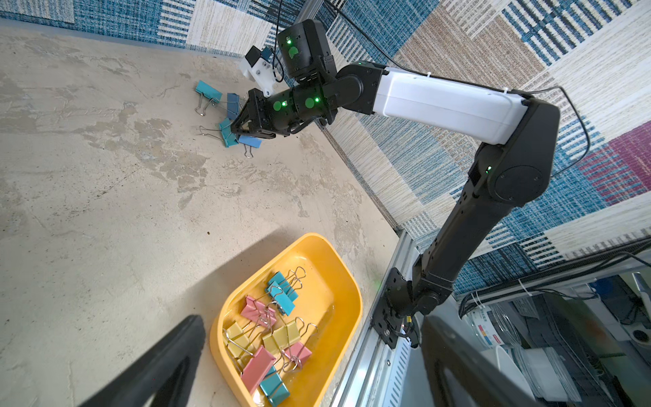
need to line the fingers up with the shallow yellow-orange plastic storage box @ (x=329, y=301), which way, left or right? right
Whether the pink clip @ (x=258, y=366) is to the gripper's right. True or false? false
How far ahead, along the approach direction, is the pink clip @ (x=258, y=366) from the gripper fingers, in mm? 101 mm
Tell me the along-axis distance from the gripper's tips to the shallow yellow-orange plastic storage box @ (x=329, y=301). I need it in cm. 24.3 cm
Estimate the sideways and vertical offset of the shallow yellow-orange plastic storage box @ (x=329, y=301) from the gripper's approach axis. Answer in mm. right by 27 mm, down by 277 mm
